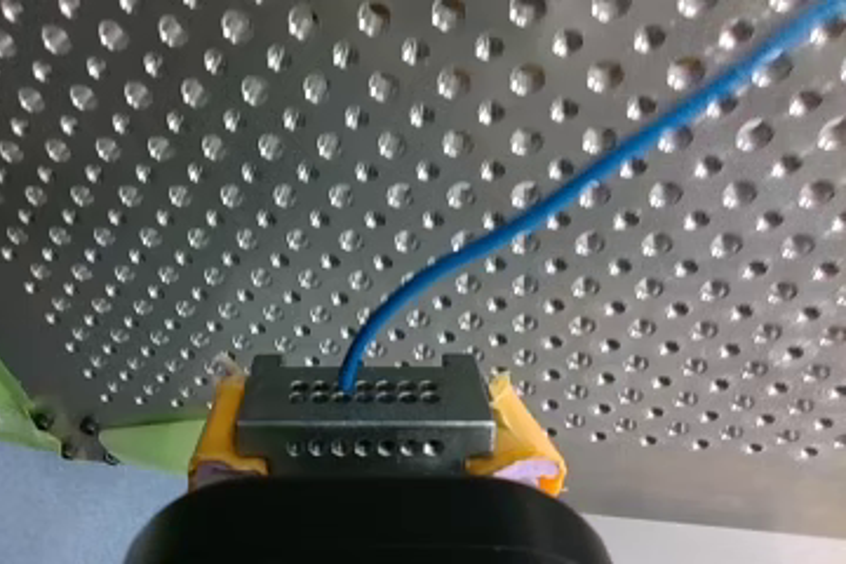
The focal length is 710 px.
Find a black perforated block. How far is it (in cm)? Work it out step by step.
Location: (367, 407)
Opposite edges: (238, 413), (492, 413)
Size in pixels = 492 - 238 = 254 px
Actual size ≈ 4.2 cm
Distance = focal length × actual size / size in pixels = 710 × 4.2 / 254 = 11.7 cm
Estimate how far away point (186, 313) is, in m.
0.312
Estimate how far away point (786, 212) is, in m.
0.211
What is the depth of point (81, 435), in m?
0.411
